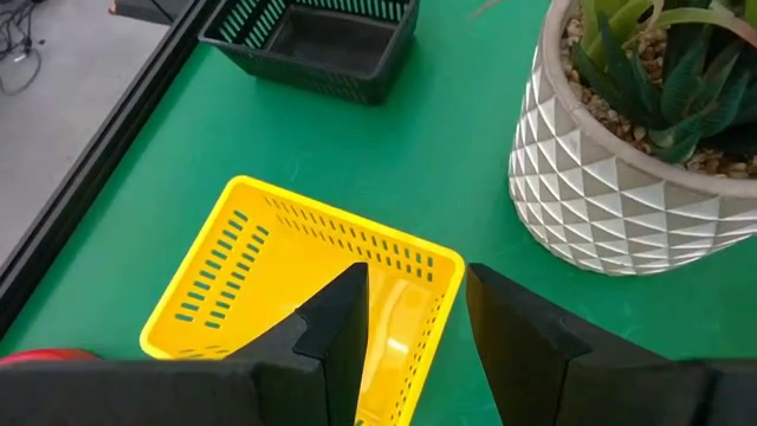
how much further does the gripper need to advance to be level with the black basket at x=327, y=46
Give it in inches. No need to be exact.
11 inches more.

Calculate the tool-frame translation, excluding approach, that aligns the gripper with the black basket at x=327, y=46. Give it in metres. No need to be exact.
Aligning the claw with the black basket at x=327, y=46 in the gripper frame takes 0.06 metres left and 0.08 metres up.

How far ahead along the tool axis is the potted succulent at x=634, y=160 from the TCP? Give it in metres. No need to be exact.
0.04 metres in the pointing direction.

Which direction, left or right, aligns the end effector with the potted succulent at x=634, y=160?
Going by the photo, right.

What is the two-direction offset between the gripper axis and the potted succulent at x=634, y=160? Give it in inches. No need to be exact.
Move the gripper 3 inches right and 1 inch up.

